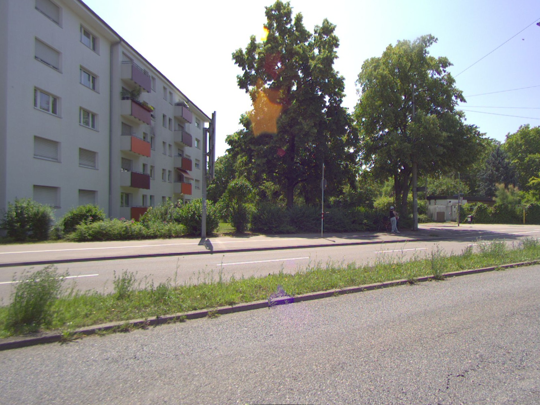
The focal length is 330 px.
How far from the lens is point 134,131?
28.8 meters

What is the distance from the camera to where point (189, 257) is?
10.3 m

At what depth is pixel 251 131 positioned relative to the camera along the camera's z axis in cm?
2496

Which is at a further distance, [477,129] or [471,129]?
[477,129]

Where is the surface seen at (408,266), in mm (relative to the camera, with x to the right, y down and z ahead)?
(3080, 1355, 7218)

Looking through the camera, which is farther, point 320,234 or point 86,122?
point 86,122

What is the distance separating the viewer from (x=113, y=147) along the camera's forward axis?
25.9m

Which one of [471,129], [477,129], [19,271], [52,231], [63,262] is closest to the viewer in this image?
[19,271]

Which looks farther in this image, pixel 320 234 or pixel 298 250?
pixel 320 234

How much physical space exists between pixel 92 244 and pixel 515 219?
39.2 meters

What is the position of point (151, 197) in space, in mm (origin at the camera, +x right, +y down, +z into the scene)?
(-11190, -434, 31887)

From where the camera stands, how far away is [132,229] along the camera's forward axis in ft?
52.1

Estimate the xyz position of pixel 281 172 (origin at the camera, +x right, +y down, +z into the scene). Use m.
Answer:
(0.95, -2.25, 26.03)

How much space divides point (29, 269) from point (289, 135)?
2157 cm

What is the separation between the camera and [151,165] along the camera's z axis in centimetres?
3198

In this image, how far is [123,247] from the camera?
41.0 ft

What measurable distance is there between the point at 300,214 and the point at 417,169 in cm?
1165

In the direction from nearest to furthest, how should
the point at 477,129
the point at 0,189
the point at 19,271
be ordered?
the point at 19,271, the point at 0,189, the point at 477,129

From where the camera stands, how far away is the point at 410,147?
2245cm

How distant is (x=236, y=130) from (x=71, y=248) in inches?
621

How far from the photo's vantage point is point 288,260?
31.2 ft

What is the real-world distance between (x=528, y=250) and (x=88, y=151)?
25.6 meters

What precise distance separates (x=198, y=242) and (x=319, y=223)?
934 cm
